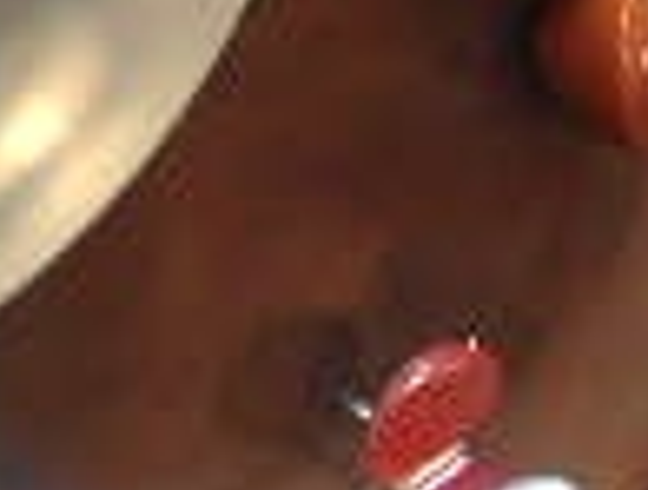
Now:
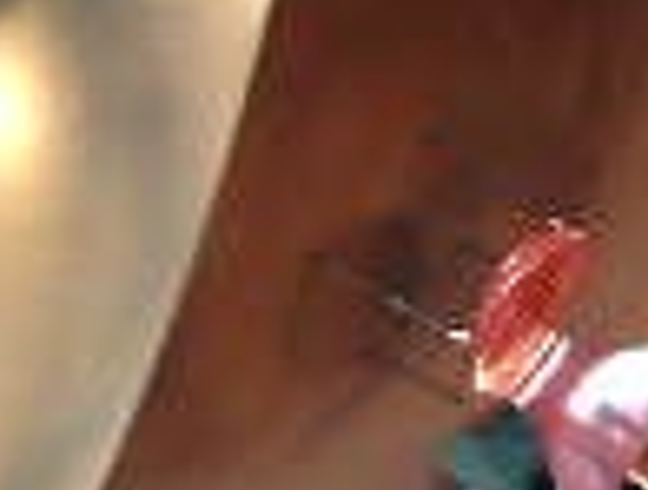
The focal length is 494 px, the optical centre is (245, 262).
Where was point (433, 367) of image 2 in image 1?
[349, 465]
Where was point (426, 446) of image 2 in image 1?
out of view
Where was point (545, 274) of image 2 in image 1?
[453, 383]
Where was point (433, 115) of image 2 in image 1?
[392, 241]
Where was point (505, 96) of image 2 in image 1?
[463, 243]
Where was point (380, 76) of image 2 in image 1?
[353, 196]
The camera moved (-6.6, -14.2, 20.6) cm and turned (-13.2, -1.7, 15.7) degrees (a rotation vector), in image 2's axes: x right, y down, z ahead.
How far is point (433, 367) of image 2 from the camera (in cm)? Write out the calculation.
Same point in image 1: (349, 465)
Lens distortion: too large to triangulate
Estimated depth ≈ 170.2 cm
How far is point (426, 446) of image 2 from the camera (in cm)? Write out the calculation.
Same point in image 1: out of view, so can't triangulate
Estimated depth ≈ 198.8 cm
